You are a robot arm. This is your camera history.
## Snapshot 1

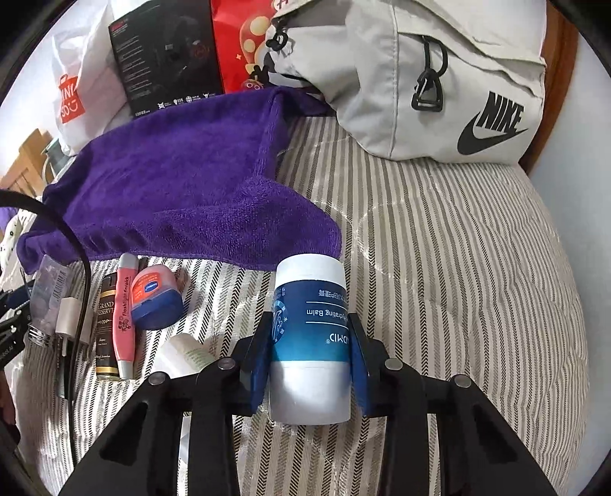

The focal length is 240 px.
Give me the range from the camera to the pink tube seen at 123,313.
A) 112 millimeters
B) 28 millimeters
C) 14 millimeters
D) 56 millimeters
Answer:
A)
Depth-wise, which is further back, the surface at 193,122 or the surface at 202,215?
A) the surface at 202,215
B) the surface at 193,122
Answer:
B)
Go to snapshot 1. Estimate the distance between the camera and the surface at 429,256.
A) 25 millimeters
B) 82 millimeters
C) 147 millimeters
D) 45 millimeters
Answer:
C)
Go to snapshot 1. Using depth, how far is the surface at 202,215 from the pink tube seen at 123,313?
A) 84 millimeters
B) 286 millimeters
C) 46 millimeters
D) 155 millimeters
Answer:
A)
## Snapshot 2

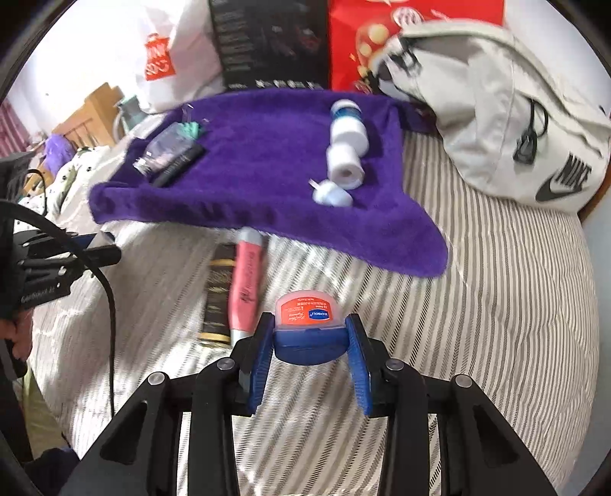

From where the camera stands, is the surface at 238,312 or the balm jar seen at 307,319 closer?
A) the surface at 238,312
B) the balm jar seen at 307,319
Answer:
B)
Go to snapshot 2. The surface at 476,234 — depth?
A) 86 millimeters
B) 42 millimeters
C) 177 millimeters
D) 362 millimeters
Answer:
C)
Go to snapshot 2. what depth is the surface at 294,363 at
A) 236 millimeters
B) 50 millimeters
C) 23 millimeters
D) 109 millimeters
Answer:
D)
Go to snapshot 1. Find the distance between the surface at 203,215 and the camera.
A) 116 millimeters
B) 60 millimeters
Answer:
A)
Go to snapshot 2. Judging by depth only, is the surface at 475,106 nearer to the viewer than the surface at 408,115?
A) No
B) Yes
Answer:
B)
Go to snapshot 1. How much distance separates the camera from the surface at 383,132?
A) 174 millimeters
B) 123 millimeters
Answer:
A)
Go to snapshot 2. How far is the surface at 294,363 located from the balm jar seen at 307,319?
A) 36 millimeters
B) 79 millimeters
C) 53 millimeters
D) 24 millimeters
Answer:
D)
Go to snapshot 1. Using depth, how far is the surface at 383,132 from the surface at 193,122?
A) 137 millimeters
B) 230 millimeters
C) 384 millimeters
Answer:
B)
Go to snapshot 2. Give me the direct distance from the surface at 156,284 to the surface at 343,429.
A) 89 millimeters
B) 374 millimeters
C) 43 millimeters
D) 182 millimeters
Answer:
D)
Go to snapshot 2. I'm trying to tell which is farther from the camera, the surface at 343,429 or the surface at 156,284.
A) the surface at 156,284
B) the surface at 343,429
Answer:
A)
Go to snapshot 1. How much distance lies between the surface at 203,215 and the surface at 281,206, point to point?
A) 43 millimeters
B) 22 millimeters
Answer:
A)
